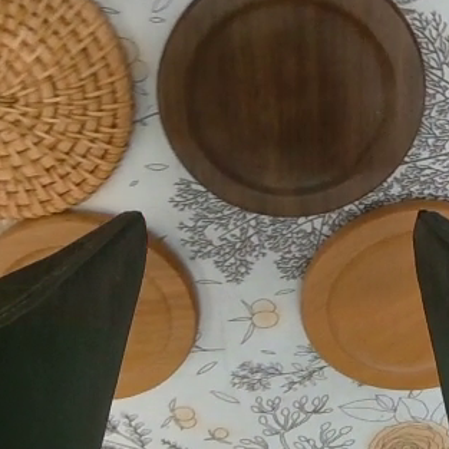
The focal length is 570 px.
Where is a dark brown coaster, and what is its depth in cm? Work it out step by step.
Position in the image: (291, 85)
Edges: (157, 87), (425, 87)
Span in the image = 425 − 157 = 268 px
True span ≈ 8.9 cm
Distance = focal length × true span / span in the image = 570 × 8.9 / 268 = 18.9 cm
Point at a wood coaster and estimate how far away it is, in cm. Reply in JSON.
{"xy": [385, 297], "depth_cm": 22.4}
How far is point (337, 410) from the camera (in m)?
0.26
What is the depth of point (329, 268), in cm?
21.6
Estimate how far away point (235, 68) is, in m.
0.18
